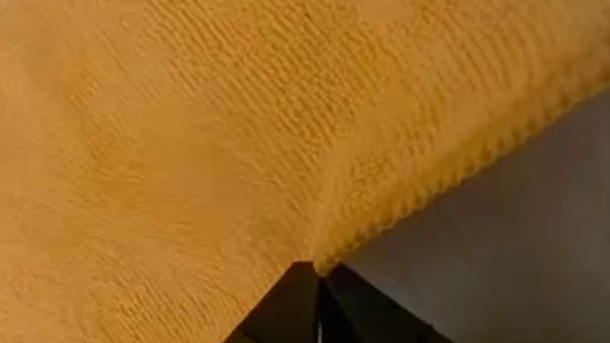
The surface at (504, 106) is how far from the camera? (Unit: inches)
3.7
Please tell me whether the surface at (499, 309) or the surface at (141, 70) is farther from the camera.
surface at (141, 70)
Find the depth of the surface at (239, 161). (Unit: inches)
4.6
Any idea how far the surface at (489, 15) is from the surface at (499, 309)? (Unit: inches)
2.1
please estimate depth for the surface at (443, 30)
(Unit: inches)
3.9
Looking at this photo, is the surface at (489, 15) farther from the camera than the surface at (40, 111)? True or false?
False.
